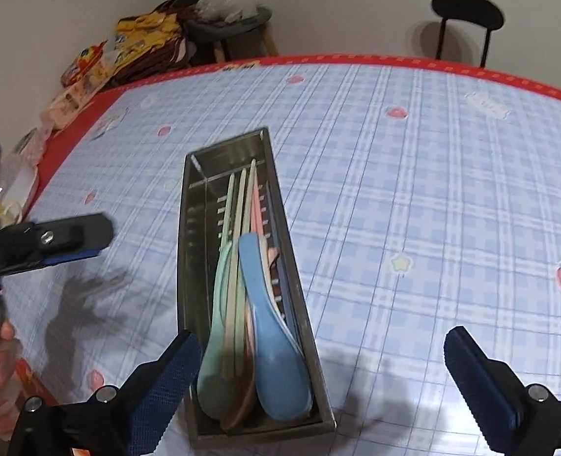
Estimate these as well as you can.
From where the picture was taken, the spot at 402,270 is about 22.6 centimeters away.
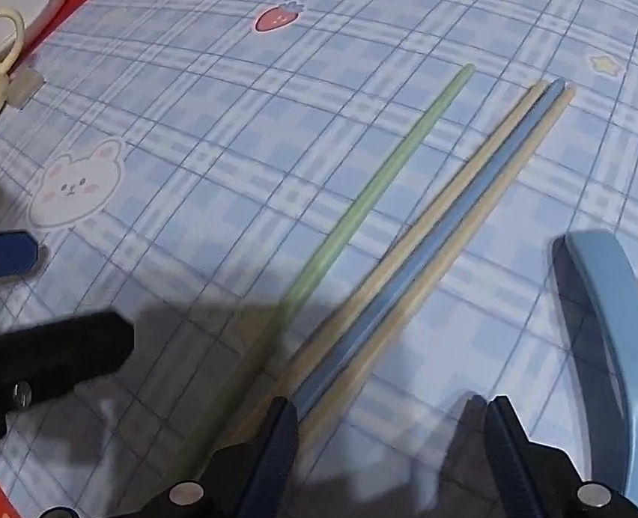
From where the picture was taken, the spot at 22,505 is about 14.1 centimeters away.
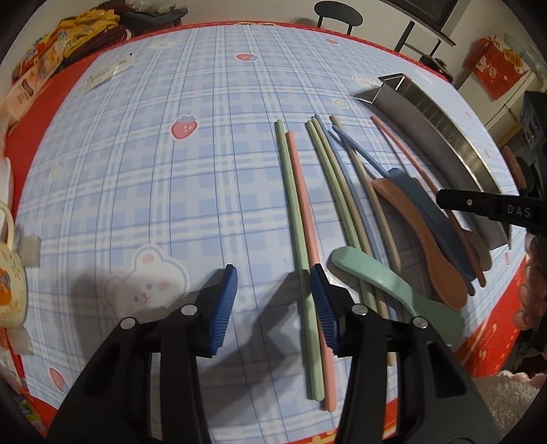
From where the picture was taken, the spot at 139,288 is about 11.4 centimeters away.
